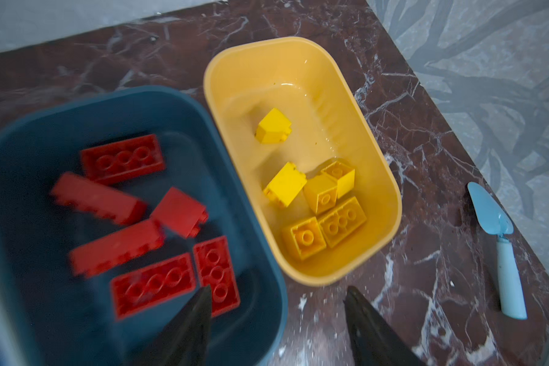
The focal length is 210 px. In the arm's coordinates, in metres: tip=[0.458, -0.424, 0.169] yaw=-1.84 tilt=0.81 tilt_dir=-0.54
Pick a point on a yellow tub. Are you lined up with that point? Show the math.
Yellow tub: pixel (284, 74)
Spot straight below the gripper: (241, 270)
Gap right in the picture: about 0.044 m
Gap up in the picture: about 0.239 m
Picture right, in the arm's axes = (cos(yaw), sin(yaw)) = (cos(-1.84), sin(-1.84)) = (-0.266, -0.964)
Picture up, in the arm's axes = (-sin(yaw), cos(yaw)) = (0.964, -0.266)
Move = gap right * picture right + gap up * picture up = 0.044 * (-0.266, -0.964) + 0.239 * (0.964, -0.266) = (0.219, -0.106) m
Goal = tip + move = (0.458, -0.424) + (0.219, -0.106) = (0.677, -0.530) m
Distance to move = sqrt(0.219^2 + (-0.106)^2) = 0.243 m
Lined up (within 0.02 m)? 0.243 >= 0.02, so no
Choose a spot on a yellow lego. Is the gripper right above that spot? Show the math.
Yellow lego: pixel (284, 187)
Spot straight below the gripper: (241, 270)
Gap right in the picture: about 0.040 m
Gap up in the picture: about 0.084 m
Picture right, in the arm's axes = (cos(yaw), sin(yaw)) = (cos(-1.84), sin(-1.84)) = (-0.266, -0.964)
Picture up, in the arm's axes = (-sin(yaw), cos(yaw)) = (0.964, -0.266)
Move = gap right * picture right + gap up * picture up = 0.040 * (-0.266, -0.964) + 0.084 * (0.964, -0.266) = (0.070, -0.061) m
Goal = tip + move = (0.458, -0.424) + (0.070, -0.061) = (0.528, -0.485) m
Distance to move = sqrt(0.070^2 + (-0.061)^2) = 0.093 m
Lined up (within 0.02 m)? 0.093 >= 0.02, so no
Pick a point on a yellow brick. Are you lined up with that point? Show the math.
Yellow brick: pixel (274, 130)
Spot straight below the gripper: (241, 270)
Gap right in the picture: about 0.027 m
Gap up in the picture: about 0.149 m
Picture right, in the arm's axes = (cos(yaw), sin(yaw)) = (cos(-1.84), sin(-1.84)) = (-0.266, -0.964)
Picture up, in the arm's axes = (-sin(yaw), cos(yaw)) = (0.964, -0.266)
Move = gap right * picture right + gap up * picture up = 0.027 * (-0.266, -0.964) + 0.149 * (0.964, -0.266) = (0.136, -0.066) m
Goal = tip + move = (0.458, -0.424) + (0.136, -0.066) = (0.594, -0.490) m
Distance to move = sqrt(0.136^2 + (-0.066)^2) = 0.151 m
Lined up (within 0.02 m)? 0.151 >= 0.02, so no
